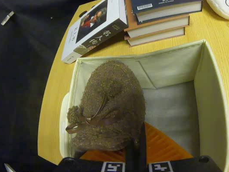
### Roughly how far is the open box located at column 212, row 92 from pixel column 31, row 139 in the actual scene in millimetres? Format: JSON
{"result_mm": 1002}

### please estimate depth for the open box located at column 212, row 92
Measure in millimetres. Format: JSON
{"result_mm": 148}

### Which is nearest the camera out of pixel column 31, row 139 and pixel column 62, row 91? Format: JSON
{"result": "pixel column 62, row 91"}

### Looking at this photo, what's the depth of pixel column 98, row 15 in millimetres? Format: JSON
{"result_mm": 365}

### For this image, is pixel column 211, row 97 less than 90 mm away from the camera? Format: JSON
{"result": false}

